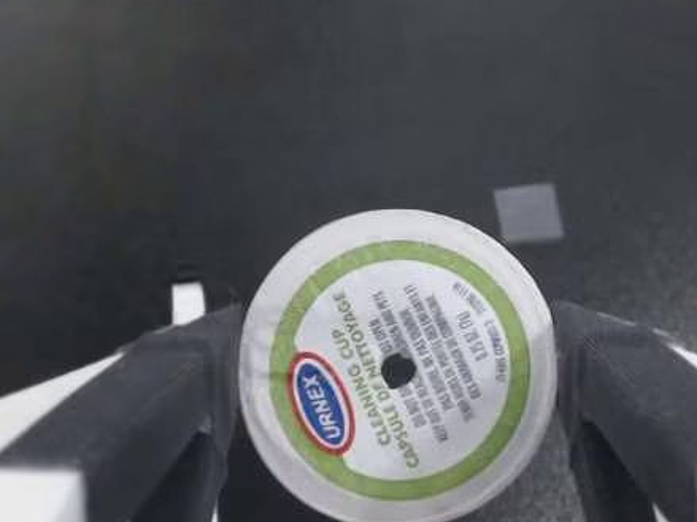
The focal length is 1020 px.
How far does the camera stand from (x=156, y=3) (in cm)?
36.0

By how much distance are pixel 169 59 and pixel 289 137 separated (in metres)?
0.052

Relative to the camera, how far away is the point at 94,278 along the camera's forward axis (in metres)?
0.324

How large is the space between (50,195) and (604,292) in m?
0.179

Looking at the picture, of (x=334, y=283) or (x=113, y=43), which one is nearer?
(x=334, y=283)

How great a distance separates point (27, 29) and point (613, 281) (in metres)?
0.219

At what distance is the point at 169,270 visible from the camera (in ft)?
1.054

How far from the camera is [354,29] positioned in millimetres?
347

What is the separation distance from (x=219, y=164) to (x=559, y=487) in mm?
147

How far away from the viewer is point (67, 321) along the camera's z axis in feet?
1.051

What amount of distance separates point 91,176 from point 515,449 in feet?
0.787

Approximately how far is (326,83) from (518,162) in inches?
2.76

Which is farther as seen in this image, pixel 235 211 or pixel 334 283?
pixel 235 211

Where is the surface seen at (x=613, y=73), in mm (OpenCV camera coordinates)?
(87, -61, 328)

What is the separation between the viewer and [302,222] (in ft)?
1.053

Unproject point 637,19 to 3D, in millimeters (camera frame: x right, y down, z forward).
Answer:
(97, -81, 335)

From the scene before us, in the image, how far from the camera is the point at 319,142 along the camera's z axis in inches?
13.05

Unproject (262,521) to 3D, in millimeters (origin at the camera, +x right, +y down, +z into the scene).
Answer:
(-24, 73, 284)

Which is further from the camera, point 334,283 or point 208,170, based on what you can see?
point 208,170

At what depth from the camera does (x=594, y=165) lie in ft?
1.038

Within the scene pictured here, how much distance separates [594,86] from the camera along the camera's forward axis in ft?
1.072
